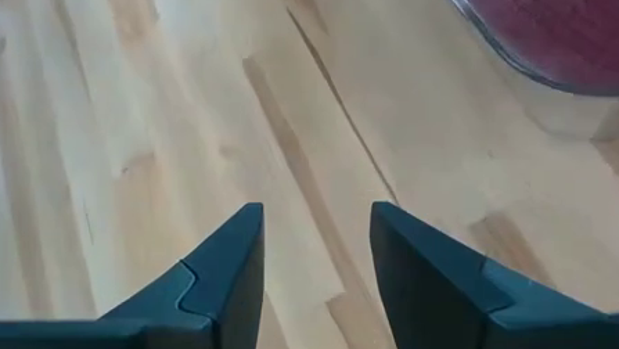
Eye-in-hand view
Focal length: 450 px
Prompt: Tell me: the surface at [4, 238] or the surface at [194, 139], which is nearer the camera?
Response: the surface at [194, 139]

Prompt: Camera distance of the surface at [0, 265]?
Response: around 37.6 cm

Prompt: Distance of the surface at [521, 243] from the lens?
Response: around 20.8 cm

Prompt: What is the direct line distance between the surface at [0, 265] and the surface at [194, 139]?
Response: around 22.7 cm

